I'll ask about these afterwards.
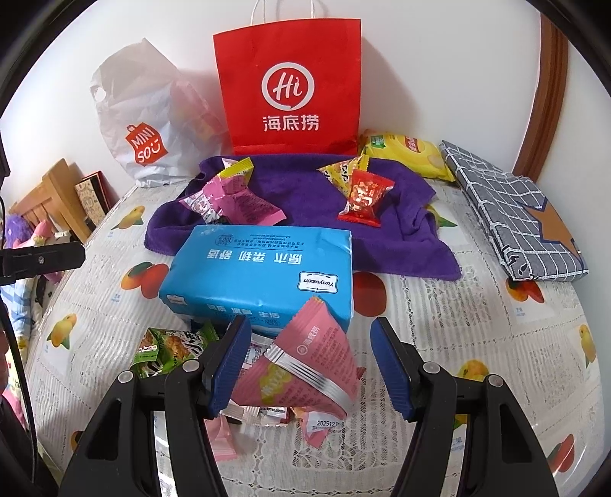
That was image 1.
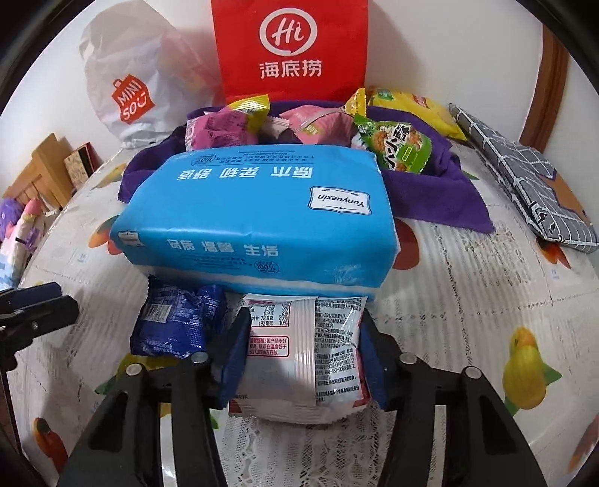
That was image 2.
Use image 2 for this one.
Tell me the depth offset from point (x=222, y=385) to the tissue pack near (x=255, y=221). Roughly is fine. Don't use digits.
twenty-eight millimetres
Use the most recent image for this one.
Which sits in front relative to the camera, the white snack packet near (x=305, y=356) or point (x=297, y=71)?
the white snack packet near (x=305, y=356)
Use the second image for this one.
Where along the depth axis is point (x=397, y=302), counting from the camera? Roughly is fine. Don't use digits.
one hundred thirty millimetres
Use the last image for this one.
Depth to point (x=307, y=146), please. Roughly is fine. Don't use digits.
one hundred thirty-one millimetres
